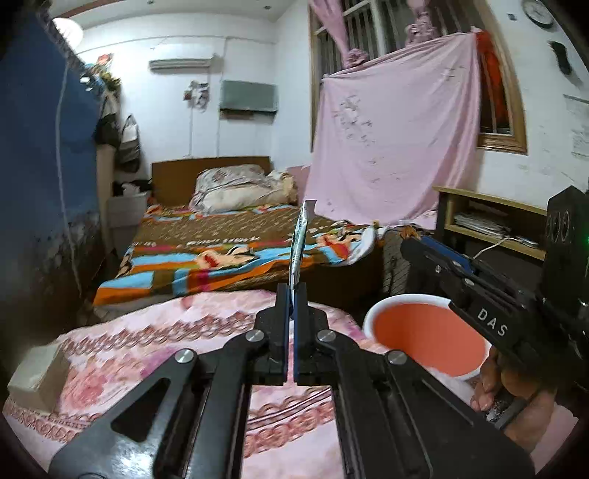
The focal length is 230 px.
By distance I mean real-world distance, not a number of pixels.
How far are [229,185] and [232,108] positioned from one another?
3.423 feet

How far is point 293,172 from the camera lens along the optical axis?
7.714 feet

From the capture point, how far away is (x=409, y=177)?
115.8cm

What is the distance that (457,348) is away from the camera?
35.3cm

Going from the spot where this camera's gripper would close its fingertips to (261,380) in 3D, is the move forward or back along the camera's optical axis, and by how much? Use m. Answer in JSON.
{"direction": "back", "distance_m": 0.065}

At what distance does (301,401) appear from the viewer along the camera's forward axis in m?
0.188

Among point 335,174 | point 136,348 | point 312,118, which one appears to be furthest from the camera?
point 312,118

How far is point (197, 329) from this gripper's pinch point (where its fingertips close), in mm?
224

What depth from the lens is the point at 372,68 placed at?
3.960 ft

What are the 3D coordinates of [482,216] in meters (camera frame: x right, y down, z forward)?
(0.720, -0.069, 0.618)

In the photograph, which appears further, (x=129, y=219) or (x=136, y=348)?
(x=129, y=219)

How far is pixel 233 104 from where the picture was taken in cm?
231.5

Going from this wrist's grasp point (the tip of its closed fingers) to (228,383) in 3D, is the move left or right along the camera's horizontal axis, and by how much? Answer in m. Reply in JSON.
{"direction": "left", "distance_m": 0.018}

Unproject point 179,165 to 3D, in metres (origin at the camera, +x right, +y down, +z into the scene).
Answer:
(-1.231, -0.771, 2.214)

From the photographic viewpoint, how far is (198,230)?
1369mm

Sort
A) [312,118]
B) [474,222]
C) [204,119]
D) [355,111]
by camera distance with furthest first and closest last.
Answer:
[204,119]
[312,118]
[355,111]
[474,222]

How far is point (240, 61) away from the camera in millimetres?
2242

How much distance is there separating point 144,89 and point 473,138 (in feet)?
9.976

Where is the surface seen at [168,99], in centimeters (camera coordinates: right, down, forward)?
(-142.1, -156.7, 200.0)

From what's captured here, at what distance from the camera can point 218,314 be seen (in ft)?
1.042

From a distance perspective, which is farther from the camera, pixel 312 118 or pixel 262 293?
pixel 312 118

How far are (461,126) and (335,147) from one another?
3.429 ft

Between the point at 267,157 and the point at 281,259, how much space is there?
2.190 meters

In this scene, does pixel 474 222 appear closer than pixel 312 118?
Yes

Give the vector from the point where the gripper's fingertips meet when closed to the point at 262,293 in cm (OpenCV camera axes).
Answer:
(-5.0, 6.9, 26.4)

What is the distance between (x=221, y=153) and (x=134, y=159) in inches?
41.16

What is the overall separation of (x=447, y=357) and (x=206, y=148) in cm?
274.8
